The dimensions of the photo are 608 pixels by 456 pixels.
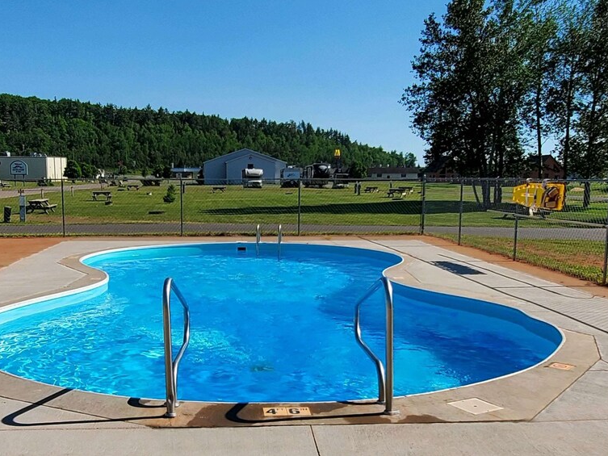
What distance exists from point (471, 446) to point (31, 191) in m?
49.8

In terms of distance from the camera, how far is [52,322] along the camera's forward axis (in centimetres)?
732

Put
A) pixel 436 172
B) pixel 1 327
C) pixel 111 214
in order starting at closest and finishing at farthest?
pixel 1 327, pixel 111 214, pixel 436 172

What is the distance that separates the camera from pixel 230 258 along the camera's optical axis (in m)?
13.3

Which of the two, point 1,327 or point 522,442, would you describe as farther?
point 1,327

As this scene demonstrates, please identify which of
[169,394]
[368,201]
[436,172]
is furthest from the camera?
[436,172]

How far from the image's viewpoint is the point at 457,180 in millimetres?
13756

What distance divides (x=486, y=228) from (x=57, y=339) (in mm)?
16860

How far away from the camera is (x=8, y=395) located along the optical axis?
3893 millimetres

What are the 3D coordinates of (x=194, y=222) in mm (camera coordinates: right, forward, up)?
(-4478, 19705, 230)

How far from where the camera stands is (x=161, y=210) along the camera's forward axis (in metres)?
25.2

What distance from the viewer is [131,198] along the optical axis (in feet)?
111

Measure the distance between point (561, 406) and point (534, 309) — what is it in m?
3.57

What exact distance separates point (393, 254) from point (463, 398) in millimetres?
8452

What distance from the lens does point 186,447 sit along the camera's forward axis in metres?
3.16

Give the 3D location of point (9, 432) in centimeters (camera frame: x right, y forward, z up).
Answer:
(-205, 326, -142)

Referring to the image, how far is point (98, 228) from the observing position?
1706 centimetres

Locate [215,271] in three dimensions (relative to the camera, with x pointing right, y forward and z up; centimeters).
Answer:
(-217, 1185, -107)

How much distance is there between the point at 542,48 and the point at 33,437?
106 ft

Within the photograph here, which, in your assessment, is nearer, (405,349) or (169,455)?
(169,455)

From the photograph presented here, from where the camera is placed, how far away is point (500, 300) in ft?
25.7

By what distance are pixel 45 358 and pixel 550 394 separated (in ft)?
19.2

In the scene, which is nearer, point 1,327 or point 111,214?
point 1,327
